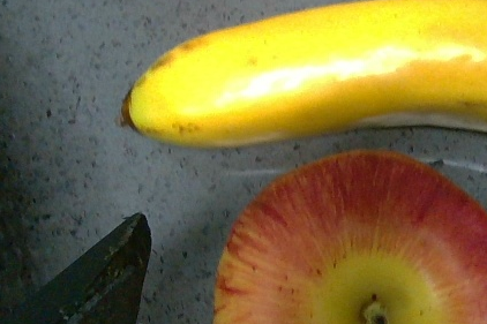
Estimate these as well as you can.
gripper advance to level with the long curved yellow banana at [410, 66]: 4.2 centimeters
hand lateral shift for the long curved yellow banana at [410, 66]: 2.4 centimeters to the right
